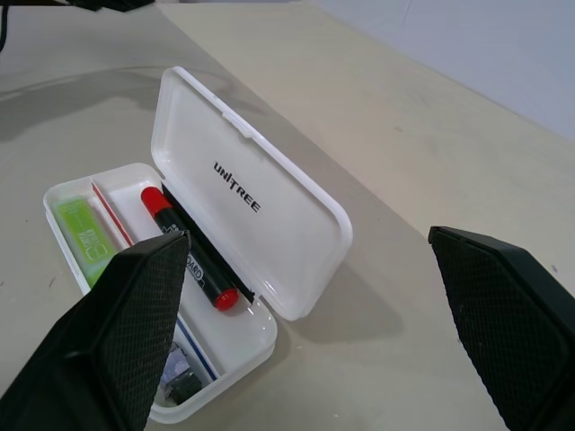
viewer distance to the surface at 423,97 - 22 in
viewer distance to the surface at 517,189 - 16 in
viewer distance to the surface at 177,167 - 12 in
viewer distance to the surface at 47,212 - 10 in
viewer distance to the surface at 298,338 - 9 in
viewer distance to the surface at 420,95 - 22 in
